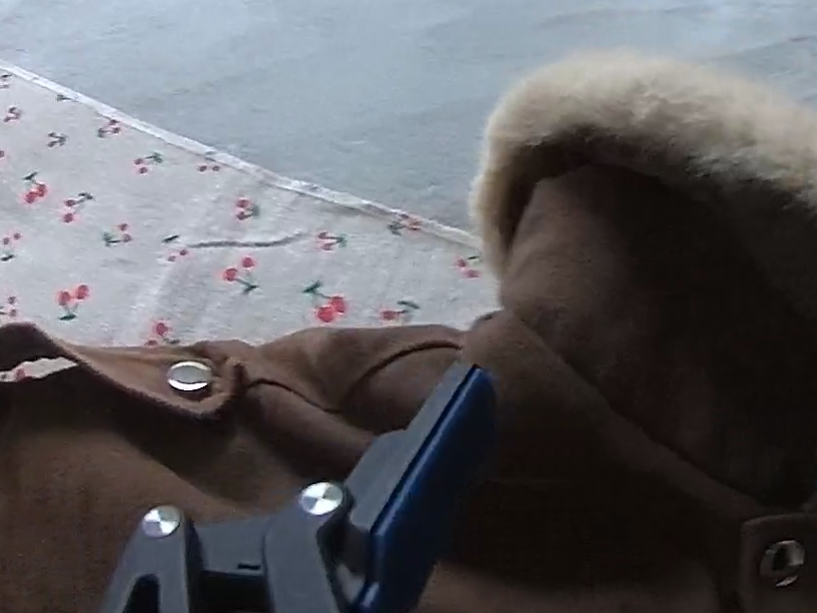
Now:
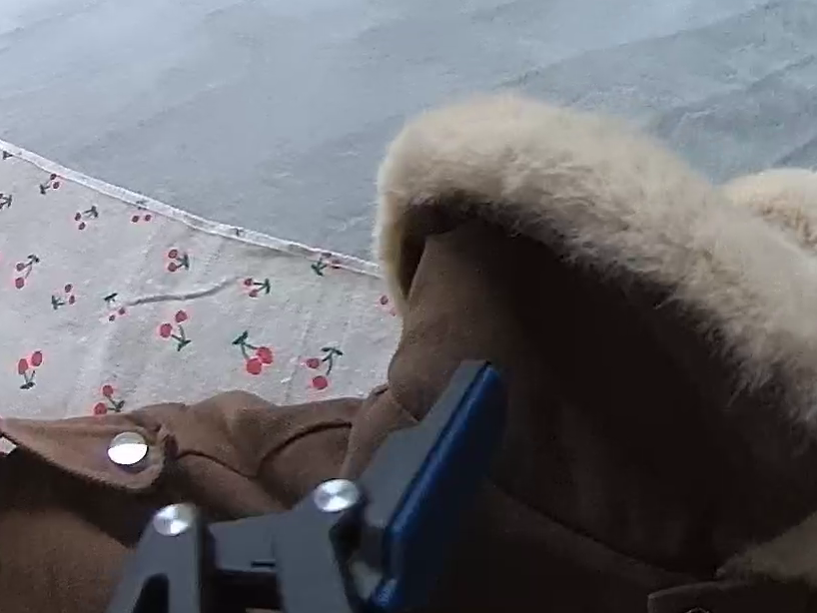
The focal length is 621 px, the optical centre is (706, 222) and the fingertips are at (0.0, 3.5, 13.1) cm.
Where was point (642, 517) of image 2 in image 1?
[741, 445]
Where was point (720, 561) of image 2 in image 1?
[807, 495]
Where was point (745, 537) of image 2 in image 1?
out of view
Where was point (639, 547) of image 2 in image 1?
[737, 477]
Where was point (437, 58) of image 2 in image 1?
[505, 55]
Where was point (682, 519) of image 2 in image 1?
[777, 449]
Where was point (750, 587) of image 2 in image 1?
out of view
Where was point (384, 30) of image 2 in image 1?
[452, 26]
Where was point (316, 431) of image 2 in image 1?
[423, 349]
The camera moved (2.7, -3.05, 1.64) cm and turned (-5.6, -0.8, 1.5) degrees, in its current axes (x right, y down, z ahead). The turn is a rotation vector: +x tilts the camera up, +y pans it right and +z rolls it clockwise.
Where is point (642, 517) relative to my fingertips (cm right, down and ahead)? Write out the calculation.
In image 1: (741, 445)
Lens distortion: too large to triangulate
Estimated depth ≈ 13.7 cm
Right of the camera ≈ -1.5 cm
Down from the camera ≈ 7.1 cm
Offset = (right, down, depth) - fingertips = (-1.5, 7.1, 13.7) - (0.0, 3.5, 13.1) = (-1.5, 3.6, 0.6) cm
Between the fingers? no
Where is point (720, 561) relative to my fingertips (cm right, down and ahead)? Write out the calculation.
In image 1: (807, 495)
Lens distortion: too large to triangulate
Estimated depth ≈ 14.1 cm
Right of the camera ≈ 0.4 cm
Down from the camera ≈ 8.6 cm
Offset = (right, down, depth) - fingertips = (0.4, 8.6, 14.1) - (0.0, 3.5, 13.1) = (0.4, 5.1, 1.0) cm
Between the fingers? no
